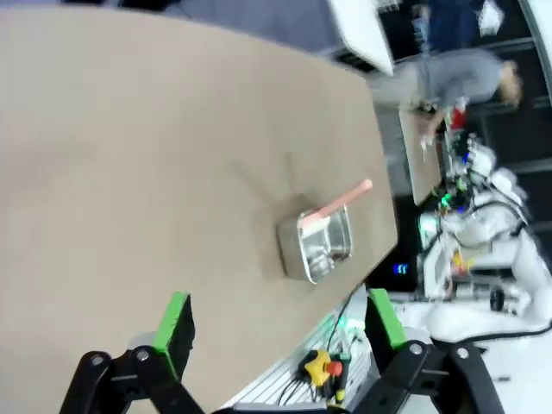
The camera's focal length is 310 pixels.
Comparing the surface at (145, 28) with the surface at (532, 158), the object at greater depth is the surface at (532, 158).
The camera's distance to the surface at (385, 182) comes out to 1.005 m.
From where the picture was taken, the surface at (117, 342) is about 0.308 m away.
